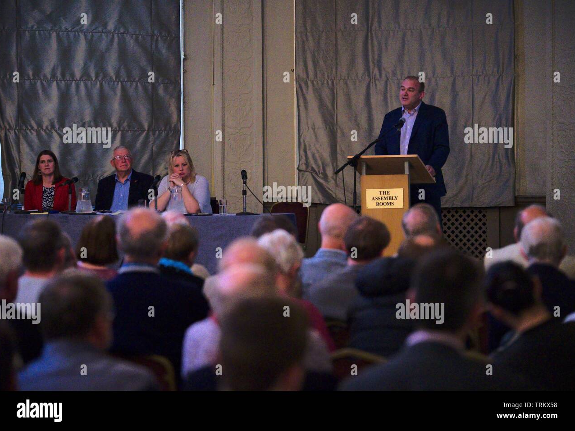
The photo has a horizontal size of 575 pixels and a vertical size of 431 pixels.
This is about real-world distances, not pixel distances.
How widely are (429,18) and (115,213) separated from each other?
5.43 m

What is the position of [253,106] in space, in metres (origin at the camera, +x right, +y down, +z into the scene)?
(-0.38, -1.22, 15.59)

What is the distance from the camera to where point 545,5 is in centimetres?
1453

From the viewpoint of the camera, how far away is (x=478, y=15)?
14.7 metres

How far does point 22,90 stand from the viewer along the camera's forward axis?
49.8 ft

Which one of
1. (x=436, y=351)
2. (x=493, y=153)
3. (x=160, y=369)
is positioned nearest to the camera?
(x=436, y=351)

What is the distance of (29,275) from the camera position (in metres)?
5.28

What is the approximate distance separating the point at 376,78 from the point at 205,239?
515 centimetres

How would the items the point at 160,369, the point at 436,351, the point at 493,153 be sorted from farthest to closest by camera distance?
1. the point at 493,153
2. the point at 160,369
3. the point at 436,351

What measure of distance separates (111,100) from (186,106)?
878 millimetres

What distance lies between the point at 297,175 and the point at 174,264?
9689 millimetres

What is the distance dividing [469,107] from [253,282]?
449 inches

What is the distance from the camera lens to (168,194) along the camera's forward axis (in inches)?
466

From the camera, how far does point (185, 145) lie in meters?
15.8

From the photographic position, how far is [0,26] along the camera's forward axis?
15.0 meters

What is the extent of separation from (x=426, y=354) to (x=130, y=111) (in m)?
12.9

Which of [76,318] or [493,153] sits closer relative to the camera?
[76,318]

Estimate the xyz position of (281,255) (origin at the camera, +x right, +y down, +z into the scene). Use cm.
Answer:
(-2, 15, 527)

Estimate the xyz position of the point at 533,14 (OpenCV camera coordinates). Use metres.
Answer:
(2.59, -2.12, 14.70)

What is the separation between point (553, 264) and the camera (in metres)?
5.27

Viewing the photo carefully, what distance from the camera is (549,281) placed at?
5016 mm
